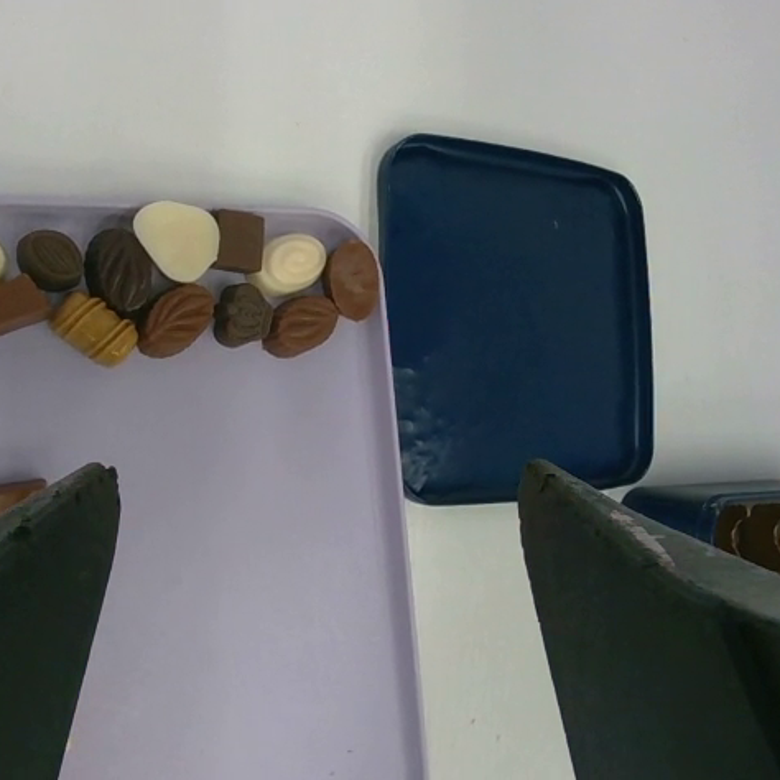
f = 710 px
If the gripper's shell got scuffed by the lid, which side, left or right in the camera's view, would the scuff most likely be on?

right

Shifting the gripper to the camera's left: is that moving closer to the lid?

no

